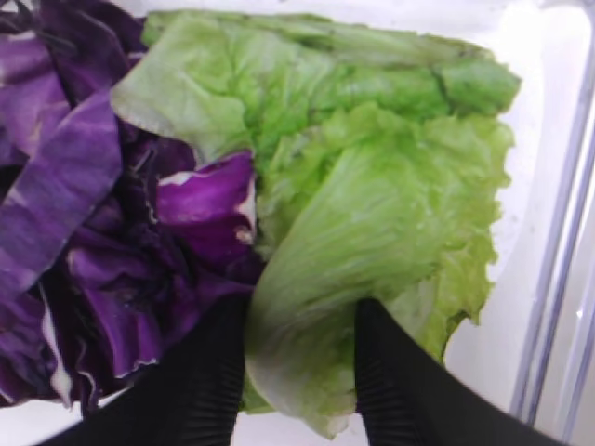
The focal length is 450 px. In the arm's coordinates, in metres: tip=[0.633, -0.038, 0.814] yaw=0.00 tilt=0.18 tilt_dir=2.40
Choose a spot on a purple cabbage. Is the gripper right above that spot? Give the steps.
Purple cabbage: pixel (93, 233)
Where the gripper would land: (299, 334)
Error right in the picture ≈ -0.059 m
Error up in the picture ≈ 0.023 m
Picture right, in the arm's axes = (cos(yaw), sin(yaw)) = (cos(0.00), sin(0.00)) = (1.000, 0.000)
Picture up, in the arm's axes = (-sin(yaw), cos(yaw)) = (0.000, 1.000)
Move = error right × picture right + error up × picture up = -0.059 × (1.000, 0.000) + 0.023 × (0.000, 1.000) = (-0.059, 0.023) m
Target = tip + move = (0.633, -0.038) + (-0.059, 0.023) = (0.574, -0.015) m
Length of the move = √((-0.059)² + 0.023²) = 0.063 m
Lined up (within 0.02 m)? 0.063 ≥ 0.02, so no
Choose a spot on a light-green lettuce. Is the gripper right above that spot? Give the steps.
Light-green lettuce: pixel (373, 186)
Where the gripper would land: (299, 334)
Error right in the picture ≈ 0.017 m
Error up in the picture ≈ 0.043 m
Picture right, in the arm's axes = (cos(yaw), sin(yaw)) = (cos(0.00), sin(0.00)) = (1.000, 0.000)
Picture up, in the arm's axes = (-sin(yaw), cos(yaw)) = (0.000, 1.000)
Move = error right × picture right + error up × picture up = 0.017 × (1.000, 0.000) + 0.043 × (0.000, 1.000) = (0.017, 0.043) m
Target = tip + move = (0.633, -0.038) + (0.017, 0.043) = (0.650, 0.005) m
Length of the move = √(0.017² + 0.043²) = 0.046 m
Lined up (within 0.02 m)? 0.046 ≥ 0.02, so no
